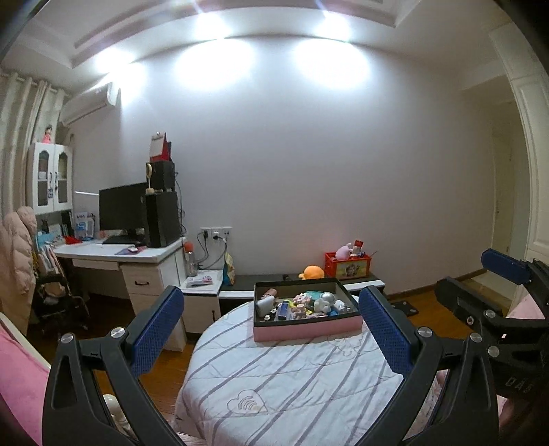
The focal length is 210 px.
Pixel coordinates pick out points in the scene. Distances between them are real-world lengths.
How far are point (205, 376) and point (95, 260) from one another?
4.195ft

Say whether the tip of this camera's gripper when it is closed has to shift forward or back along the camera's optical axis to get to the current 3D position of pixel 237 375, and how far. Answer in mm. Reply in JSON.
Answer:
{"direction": "forward", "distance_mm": 210}

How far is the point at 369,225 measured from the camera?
5.425 feet

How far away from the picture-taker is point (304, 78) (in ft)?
4.770

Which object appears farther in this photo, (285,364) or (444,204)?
(444,204)

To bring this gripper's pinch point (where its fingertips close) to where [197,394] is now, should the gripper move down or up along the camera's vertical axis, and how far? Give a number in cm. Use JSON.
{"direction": "down", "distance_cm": 27.9}

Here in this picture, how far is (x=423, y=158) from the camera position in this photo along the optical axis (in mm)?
1579

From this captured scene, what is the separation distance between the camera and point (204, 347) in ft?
1.389

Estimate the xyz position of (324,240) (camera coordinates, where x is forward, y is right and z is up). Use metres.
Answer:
(1.656, 0.440, -0.116)

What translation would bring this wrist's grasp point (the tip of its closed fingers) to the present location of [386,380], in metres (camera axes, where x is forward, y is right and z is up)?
(0.148, 0.226, -0.263)

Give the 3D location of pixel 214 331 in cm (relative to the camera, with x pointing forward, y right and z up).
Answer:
(49.2, -14.3, -27.6)

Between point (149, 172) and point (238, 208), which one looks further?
point (238, 208)

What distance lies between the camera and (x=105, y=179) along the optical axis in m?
1.525

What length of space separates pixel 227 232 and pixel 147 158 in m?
0.949

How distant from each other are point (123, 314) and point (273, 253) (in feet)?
5.191

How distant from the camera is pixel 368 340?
418mm

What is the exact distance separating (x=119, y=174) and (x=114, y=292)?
1.229 metres

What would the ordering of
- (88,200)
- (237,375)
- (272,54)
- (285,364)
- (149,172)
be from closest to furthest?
(237,375) → (285,364) → (149,172) → (272,54) → (88,200)

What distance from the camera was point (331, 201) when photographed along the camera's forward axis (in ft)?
5.290

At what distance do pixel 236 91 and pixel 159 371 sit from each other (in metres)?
2.140

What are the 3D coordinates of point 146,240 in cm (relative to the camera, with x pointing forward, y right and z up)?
(126.1, -83.3, -9.8)

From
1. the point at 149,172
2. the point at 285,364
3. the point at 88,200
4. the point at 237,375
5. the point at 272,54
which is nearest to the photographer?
the point at 237,375

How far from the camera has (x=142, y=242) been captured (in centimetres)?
132.4

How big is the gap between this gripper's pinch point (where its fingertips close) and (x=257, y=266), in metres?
1.567

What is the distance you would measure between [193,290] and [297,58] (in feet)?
6.723

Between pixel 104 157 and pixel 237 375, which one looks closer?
pixel 237 375

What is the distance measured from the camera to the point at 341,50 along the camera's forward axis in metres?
1.409
